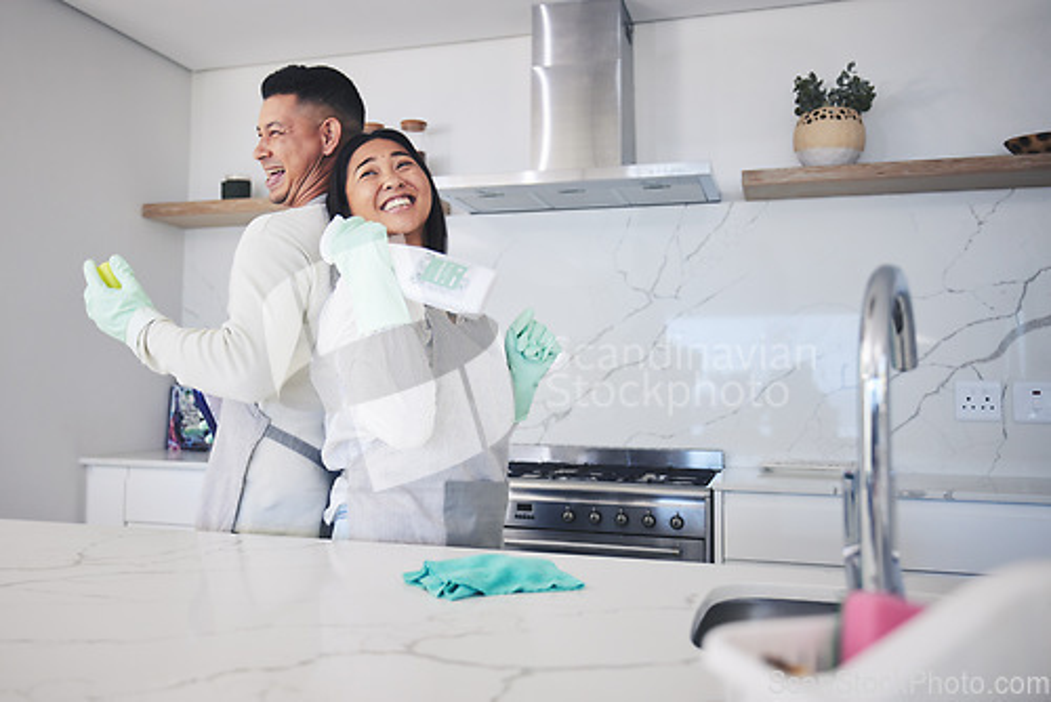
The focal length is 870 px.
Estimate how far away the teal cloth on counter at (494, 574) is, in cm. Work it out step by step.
Endpoints: (404, 582), (562, 570)
Physical size ≈ 19.0 cm
Size in the image = √((562 − 404)² + (582 − 570)²) = 158 px
Depth = focal length × physical size ÷ size in the image = 870 × 19.0 ÷ 158 = 104.6 cm
